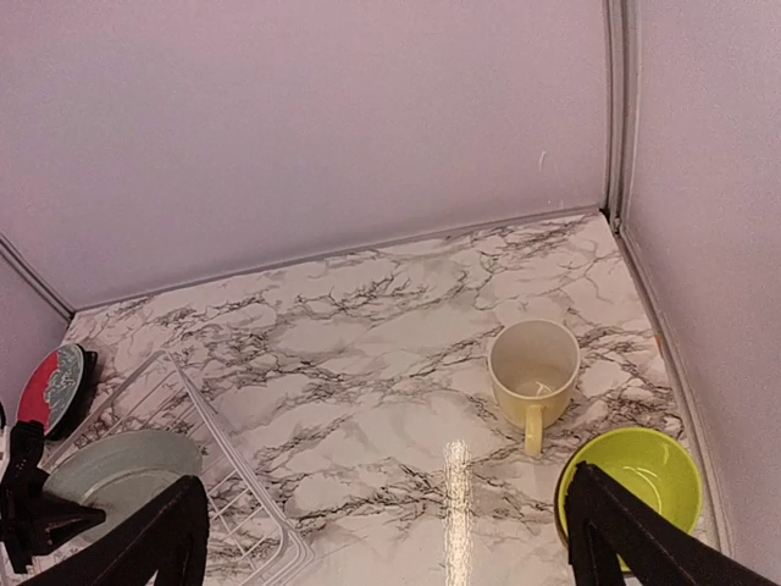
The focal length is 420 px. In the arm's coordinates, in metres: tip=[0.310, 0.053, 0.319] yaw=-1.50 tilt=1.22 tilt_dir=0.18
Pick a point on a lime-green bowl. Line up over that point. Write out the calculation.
Lime-green bowl: pixel (643, 458)
Spot straight below the gripper: (478, 574)
Offset right in the picture ≈ 0.151 m
Offset up in the picture ≈ 0.061 m
Picture right, in the arm's axes = (cos(yaw), sin(yaw)) = (cos(-1.50), sin(-1.50)) = (0.071, -0.997)
Picture up, in the arm's axes = (-sin(yaw), cos(yaw)) = (0.997, 0.071)
Move = offset right · picture right + offset up · picture up = 0.151 · (0.071, -0.997) + 0.061 · (0.997, 0.071) = (0.072, -0.146) m
Goal = tip + move = (0.310, 0.053) + (0.072, -0.146) = (0.382, -0.093) m
Length of the move = √(0.072² + (-0.146)²) = 0.163 m
Lined up already (within 0.02 m)? 0.163 ≥ 0.02, so no
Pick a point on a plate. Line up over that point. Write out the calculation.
Plate: pixel (115, 475)
Spot straight below the gripper: (478, 574)
Offset right in the picture ≈ -0.291 m
Offset up in the picture ≈ 0.060 m
Picture right, in the arm's axes = (cos(yaw), sin(yaw)) = (cos(-1.50), sin(-1.50)) = (0.071, -0.997)
Picture up, in the arm's axes = (-sin(yaw), cos(yaw)) = (0.997, 0.071)
Move = offset right · picture right + offset up · picture up = -0.291 · (0.071, -0.997) + 0.060 · (0.997, 0.071) = (0.039, 0.294) m
Goal = tip + move = (0.310, 0.053) + (0.039, 0.294) = (0.349, 0.347) m
Length of the move = √(0.039² + 0.294²) = 0.297 m
Lined up already (within 0.02 m)? 0.297 ≥ 0.02, so no
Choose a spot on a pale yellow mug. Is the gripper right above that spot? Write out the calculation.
Pale yellow mug: pixel (535, 354)
Spot straight below the gripper: (478, 574)
Offset right in the picture ≈ 0.081 m
Offset up in the picture ≈ 0.187 m
Picture right, in the arm's axes = (cos(yaw), sin(yaw)) = (cos(-1.50), sin(-1.50)) = (0.071, -0.997)
Picture up, in the arm's axes = (-sin(yaw), cos(yaw)) = (0.997, 0.071)
Move = offset right · picture right + offset up · picture up = 0.081 · (0.071, -0.997) + 0.187 · (0.997, 0.071) = (0.192, -0.067) m
Goal = tip + move = (0.310, 0.053) + (0.192, -0.067) = (0.502, -0.014) m
Length of the move = √(0.192² + (-0.067)²) = 0.203 m
Lined up (within 0.02 m)? 0.203 ≥ 0.02, so no
